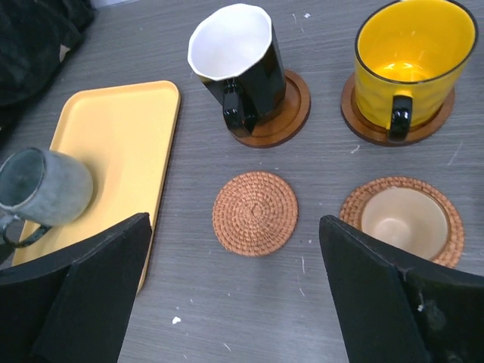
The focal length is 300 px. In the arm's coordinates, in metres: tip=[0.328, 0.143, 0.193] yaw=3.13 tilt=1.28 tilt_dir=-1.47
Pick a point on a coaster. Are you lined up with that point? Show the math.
Coaster: pixel (254, 215)
Going straight down, the gripper lands at: (293, 263)
Error right in the image ≈ -0.039 m
Error up in the image ≈ 0.054 m
Image right, in the arm's axes = (cos(yaw), sin(yaw)) = (cos(3.13), sin(3.13)) = (-1.000, 0.012)
Image up, in the arm's axes = (-sin(yaw), cos(yaw)) = (-0.012, -1.000)
Move = error right · image right + error up · image up = -0.039 · (-1.000, 0.012) + 0.054 · (-0.012, -1.000) = (0.038, -0.054) m
New position = tip + move = (0.328, 0.143) + (0.038, -0.054) = (0.366, 0.089) m
Length of the move = √(0.038² + (-0.054)²) = 0.066 m
Lined up (within 0.02 m)? 0.066 ≥ 0.02, so no
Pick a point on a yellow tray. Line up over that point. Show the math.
Yellow tray: pixel (116, 128)
Going straight down, the gripper lands at: (293, 263)
Error right in the image ≈ -0.250 m
Error up in the image ≈ 0.206 m
Image right, in the arm's axes = (cos(yaw), sin(yaw)) = (cos(3.13), sin(3.13)) = (-1.000, 0.012)
Image up, in the arm's axes = (-sin(yaw), cos(yaw)) = (-0.012, -1.000)
Move = error right · image right + error up · image up = -0.250 · (-1.000, 0.012) + 0.206 · (-0.012, -1.000) = (0.248, -0.209) m
New position = tip + move = (0.328, 0.143) + (0.248, -0.209) = (0.576, -0.066) m
Length of the move = √(0.248² + (-0.209)²) = 0.324 m
Lined up to begin with (within 0.02 m)? 0.324 ≥ 0.02, so no
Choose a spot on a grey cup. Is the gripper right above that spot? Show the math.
Grey cup: pixel (46, 185)
Going straight down, the gripper lands at: (293, 263)
Error right in the image ≈ -0.267 m
Error up in the image ≈ 0.088 m
Image right, in the arm's axes = (cos(yaw), sin(yaw)) = (cos(3.13), sin(3.13)) = (-1.000, 0.012)
Image up, in the arm's axes = (-sin(yaw), cos(yaw)) = (-0.012, -1.000)
Move = error right · image right + error up · image up = -0.267 · (-1.000, 0.012) + 0.088 · (-0.012, -1.000) = (0.266, -0.091) m
New position = tip + move = (0.328, 0.143) + (0.266, -0.091) = (0.594, 0.052) m
Length of the move = √(0.266² + (-0.091)²) = 0.281 m
Lined up (within 0.02 m)? 0.281 ≥ 0.02, so no
